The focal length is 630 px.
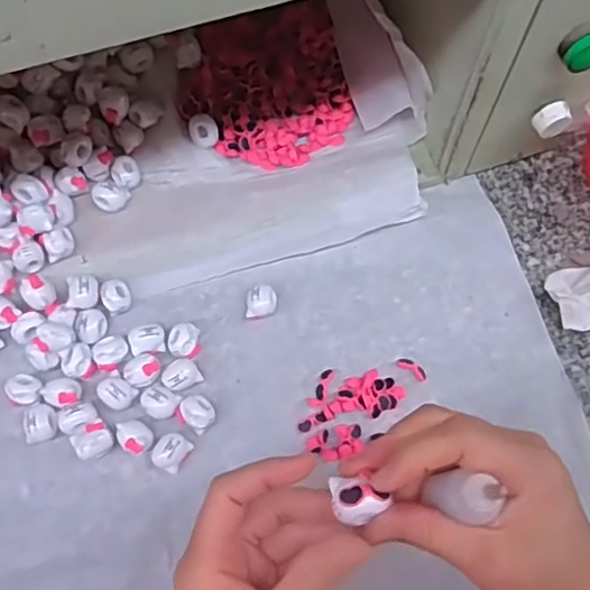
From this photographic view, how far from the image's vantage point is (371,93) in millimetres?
496

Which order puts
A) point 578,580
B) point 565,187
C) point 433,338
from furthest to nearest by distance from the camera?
point 565,187 > point 433,338 > point 578,580

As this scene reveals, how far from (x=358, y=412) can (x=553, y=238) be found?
0.216m

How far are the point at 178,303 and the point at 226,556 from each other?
0.247m

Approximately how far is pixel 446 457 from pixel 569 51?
27.9 cm

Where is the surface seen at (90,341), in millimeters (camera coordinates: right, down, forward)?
(-148, 34, 455)

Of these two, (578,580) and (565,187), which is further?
(565,187)

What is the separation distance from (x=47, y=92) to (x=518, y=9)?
345 millimetres

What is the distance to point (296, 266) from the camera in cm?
48.8

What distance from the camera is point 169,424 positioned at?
1.472 ft

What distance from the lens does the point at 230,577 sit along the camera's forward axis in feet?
0.853

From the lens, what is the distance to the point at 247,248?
0.489 metres

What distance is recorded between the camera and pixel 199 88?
1.664 ft

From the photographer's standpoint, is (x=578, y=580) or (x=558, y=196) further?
(x=558, y=196)

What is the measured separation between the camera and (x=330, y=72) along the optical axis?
51.9cm

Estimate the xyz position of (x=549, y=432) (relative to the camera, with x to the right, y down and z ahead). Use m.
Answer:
(0.182, 0.098, 0.442)

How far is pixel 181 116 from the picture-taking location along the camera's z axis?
50.3cm

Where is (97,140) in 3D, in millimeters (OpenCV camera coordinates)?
(-154, -120, 496)

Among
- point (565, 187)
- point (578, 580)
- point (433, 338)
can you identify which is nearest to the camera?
point (578, 580)

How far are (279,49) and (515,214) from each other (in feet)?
0.783

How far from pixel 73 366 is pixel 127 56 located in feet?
0.818

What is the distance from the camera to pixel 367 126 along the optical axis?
1.645 ft
